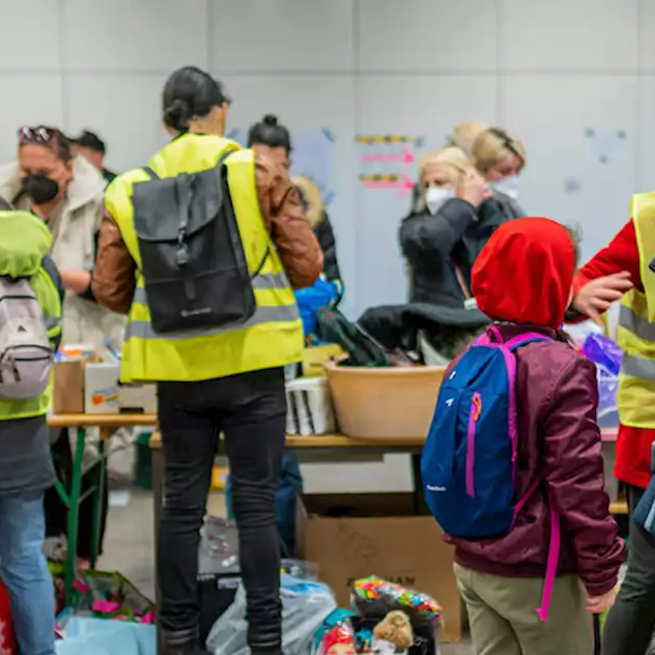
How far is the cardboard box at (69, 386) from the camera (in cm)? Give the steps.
Edges: (69, 360), (69, 414)
Real size ~ 16.9 cm
Apparent size = 414 - 360 = 54 px
Focal length ~ 1160 px
Distance = focal length * real size / apparent size = 1160 * 16.9 / 54 = 363.0 cm
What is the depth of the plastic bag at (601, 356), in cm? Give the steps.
Edges: (586, 335), (620, 367)
Real size ~ 14.6 cm
Apparent size = sqrt((620 - 586)**2 + (367 - 335)**2) = 47 px
Distance = focal length * real size / apparent size = 1160 * 14.6 / 47 = 360.3 cm
